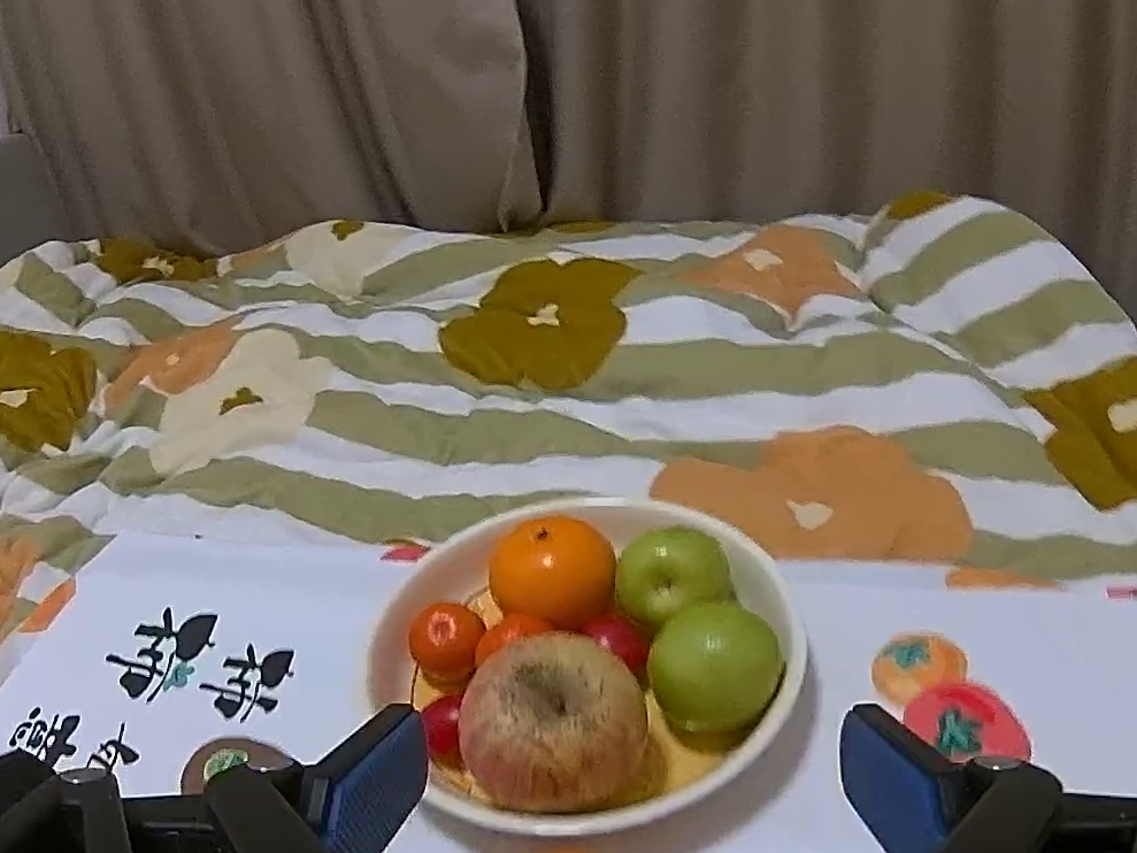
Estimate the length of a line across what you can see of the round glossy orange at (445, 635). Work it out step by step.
Real size: about 3.7 cm
Edges: (430, 679), (456, 604)
Size in the image = sqrt((456 - 430)^2 + (679 - 604)^2) = 79 px
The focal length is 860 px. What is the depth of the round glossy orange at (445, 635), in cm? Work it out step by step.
Depth = focal length * real size / size in the image = 860 * 3.7 / 79 = 40.3 cm
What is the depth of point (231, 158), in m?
1.422
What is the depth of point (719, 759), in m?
0.352
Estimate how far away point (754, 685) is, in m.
0.338
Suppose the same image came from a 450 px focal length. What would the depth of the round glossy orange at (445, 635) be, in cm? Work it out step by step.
Depth = focal length * real size / size in the image = 450 * 3.7 / 79 = 21.1 cm
